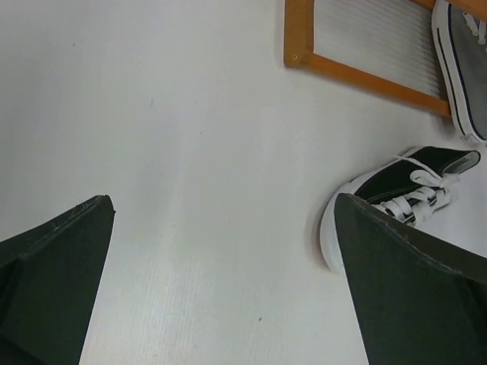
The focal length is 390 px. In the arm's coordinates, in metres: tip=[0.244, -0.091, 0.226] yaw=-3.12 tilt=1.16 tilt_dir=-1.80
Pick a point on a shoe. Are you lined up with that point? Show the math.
Shoe: at (411, 186)
Spot straight below the gripper: (102, 225)
Offset right in the image: about 0.345 m
Offset up in the image: about 0.050 m
Image right, in the arm's axes = (cos(yaw), sin(yaw)) = (cos(-3.12), sin(-3.12)) = (-1.000, -0.022)
Image up, in the arm's axes = (-sin(yaw), cos(yaw)) = (0.022, -1.000)
Move = offset right * image right + offset up * image up = 0.345 * (-1.000, -0.022) + 0.050 * (0.022, -1.000) = (-0.344, -0.058) m
Goal = tip + move = (0.244, -0.091) + (-0.344, -0.058) = (-0.100, -0.149) m
Length of the move = sqrt((-0.344)^2 + (-0.058)^2) = 0.349 m
Lined up (within 0.02 m)? 0.349 >= 0.02, so no
